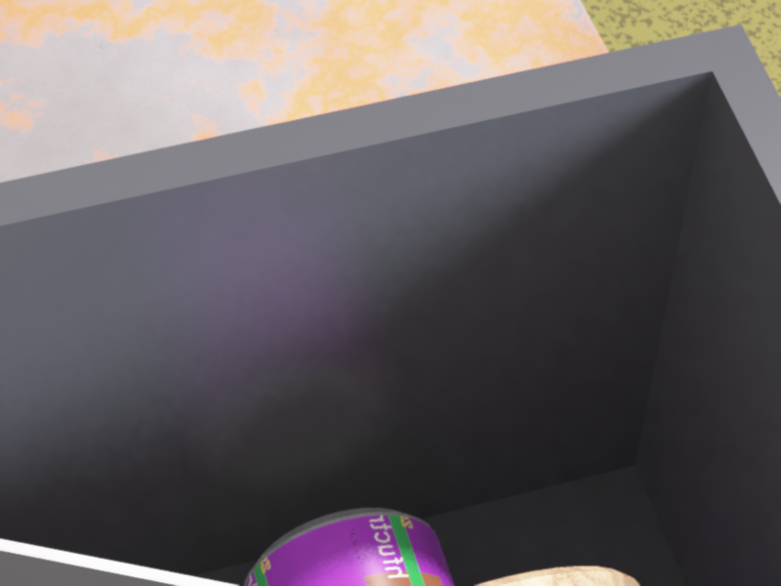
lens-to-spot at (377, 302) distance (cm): 51.5
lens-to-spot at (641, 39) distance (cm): 179.6
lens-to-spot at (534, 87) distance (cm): 47.8
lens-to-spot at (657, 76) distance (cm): 48.0
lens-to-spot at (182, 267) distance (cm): 48.2
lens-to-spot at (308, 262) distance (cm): 49.4
